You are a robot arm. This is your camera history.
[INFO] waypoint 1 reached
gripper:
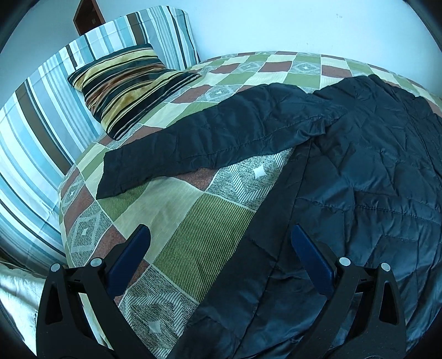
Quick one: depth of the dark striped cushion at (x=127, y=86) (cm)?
45.6

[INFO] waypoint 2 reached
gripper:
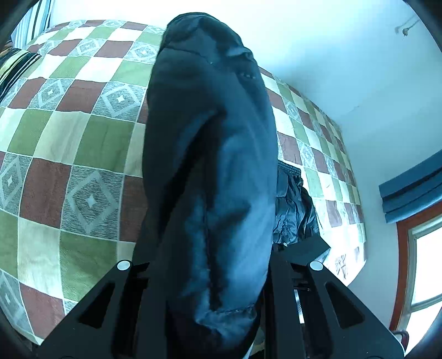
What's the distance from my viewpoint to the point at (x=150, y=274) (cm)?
6.3

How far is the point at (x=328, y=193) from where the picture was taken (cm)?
52.4

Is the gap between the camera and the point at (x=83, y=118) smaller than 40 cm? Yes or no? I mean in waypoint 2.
yes

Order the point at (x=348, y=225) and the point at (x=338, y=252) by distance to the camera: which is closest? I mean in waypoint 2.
point at (x=338, y=252)

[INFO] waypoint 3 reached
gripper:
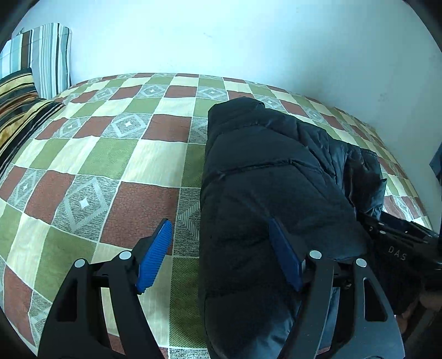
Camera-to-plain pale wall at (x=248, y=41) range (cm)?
54.1

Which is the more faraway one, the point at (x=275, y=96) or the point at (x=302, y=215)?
point at (x=275, y=96)

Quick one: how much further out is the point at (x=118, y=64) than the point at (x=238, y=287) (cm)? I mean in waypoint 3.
49.6

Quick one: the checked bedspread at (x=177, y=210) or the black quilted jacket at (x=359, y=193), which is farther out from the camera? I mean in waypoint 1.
checked bedspread

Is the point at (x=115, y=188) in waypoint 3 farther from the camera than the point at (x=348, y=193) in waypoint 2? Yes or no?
no

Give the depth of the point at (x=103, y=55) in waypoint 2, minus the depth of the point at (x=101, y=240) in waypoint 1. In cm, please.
9.8

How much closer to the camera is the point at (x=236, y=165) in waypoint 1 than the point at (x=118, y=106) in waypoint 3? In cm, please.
18.9

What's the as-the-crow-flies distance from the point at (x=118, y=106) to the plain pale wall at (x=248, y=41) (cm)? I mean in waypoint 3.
58.3

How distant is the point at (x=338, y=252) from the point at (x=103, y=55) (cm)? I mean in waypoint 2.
98.4

